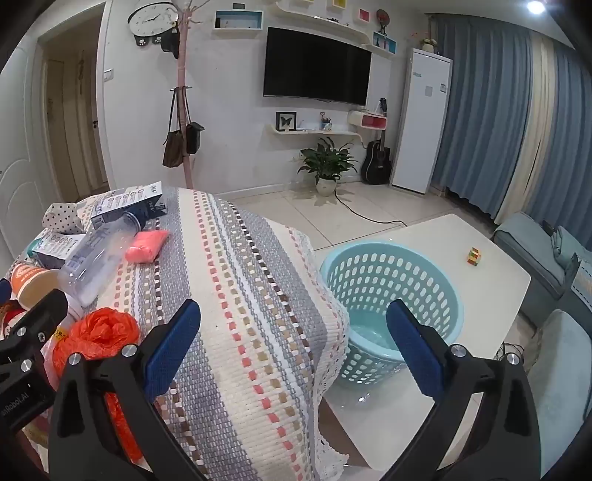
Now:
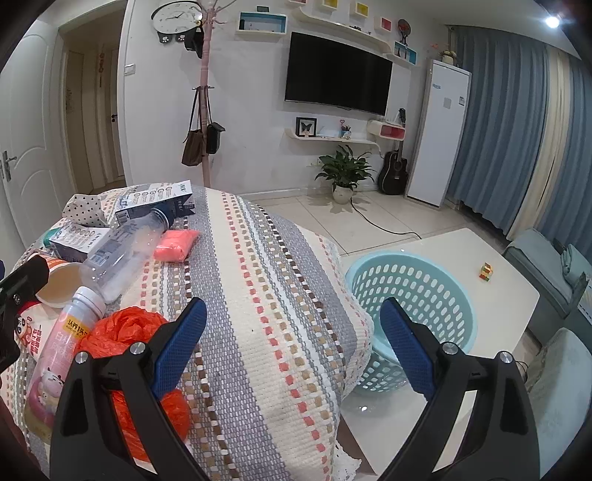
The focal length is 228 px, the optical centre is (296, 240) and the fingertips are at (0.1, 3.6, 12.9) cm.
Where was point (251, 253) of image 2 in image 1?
[218, 249]
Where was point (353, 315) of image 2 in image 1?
[323, 307]
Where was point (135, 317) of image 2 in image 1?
[105, 317]
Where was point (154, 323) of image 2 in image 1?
[121, 322]
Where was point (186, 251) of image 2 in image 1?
[155, 251]
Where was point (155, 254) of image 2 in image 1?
[127, 256]
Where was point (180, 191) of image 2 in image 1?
[151, 193]
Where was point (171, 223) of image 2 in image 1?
[143, 225]
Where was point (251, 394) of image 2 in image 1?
[216, 390]
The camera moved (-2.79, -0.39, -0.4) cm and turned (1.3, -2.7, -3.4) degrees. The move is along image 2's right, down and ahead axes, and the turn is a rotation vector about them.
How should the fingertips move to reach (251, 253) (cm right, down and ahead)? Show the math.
In image 1: (218, 249)
Lens distortion: too large to triangulate
Depth by eye ≈ 27.4 cm
Right of the camera = (x - centre x) × depth / focal length = (251 - 296) × 27.4 / 228 = -5.4 cm
Down from the camera = (y - centre y) × depth / focal length = (253 - 240) × 27.4 / 228 = 1.6 cm
Offset = (right, down, depth) - fingertips = (-5.4, 1.6, 27.4) - (0.1, 3.6, 12.9) = (-5.5, -2.0, 14.5) cm
Would the fingertips close on that exact spot? no
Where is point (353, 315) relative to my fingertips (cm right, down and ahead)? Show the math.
In image 1: (323, 307)
Lens distortion: too large to triangulate
Depth by eye ≈ 23.9 cm
Right of the camera ≈ 6.3 cm
Down from the camera ≈ 8.4 cm
Offset = (right, down, depth) - fingertips = (6.3, 8.4, 23.9) - (0.1, 3.6, 12.9) = (6.2, 4.8, 11.0) cm
Would the fingertips close on that exact spot? no
